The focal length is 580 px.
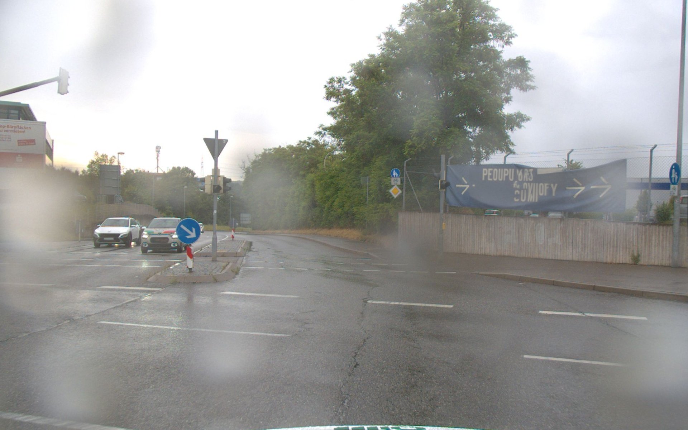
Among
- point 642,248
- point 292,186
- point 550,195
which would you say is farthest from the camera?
point 292,186

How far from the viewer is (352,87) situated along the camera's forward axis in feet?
117

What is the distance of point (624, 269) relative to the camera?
14974 mm

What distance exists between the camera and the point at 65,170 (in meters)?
74.8

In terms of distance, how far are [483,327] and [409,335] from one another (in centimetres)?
125

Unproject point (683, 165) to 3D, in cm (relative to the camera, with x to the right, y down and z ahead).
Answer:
(877, -115, 1520)

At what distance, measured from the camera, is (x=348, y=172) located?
48.1 meters

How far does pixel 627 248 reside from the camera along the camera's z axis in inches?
660

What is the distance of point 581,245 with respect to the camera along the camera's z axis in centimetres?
1787

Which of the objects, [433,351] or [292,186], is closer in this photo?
[433,351]

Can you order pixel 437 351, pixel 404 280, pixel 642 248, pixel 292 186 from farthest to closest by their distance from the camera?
pixel 292 186 > pixel 642 248 > pixel 404 280 > pixel 437 351

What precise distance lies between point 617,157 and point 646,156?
0.86m

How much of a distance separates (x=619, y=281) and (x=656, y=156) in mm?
5377

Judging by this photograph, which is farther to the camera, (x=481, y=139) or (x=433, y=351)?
(x=481, y=139)

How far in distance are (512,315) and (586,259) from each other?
32.3 feet

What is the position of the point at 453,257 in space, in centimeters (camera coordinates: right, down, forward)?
(352, 150, 1970)

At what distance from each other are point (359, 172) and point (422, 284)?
27.2 meters

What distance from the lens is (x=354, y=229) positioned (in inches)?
1579

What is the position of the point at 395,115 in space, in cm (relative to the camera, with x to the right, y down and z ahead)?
(229, -453, 2880)

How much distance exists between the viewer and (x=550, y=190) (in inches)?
740

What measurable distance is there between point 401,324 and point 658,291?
6227 mm

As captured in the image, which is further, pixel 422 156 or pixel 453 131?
pixel 422 156

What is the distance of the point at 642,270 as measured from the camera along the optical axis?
48.5 ft
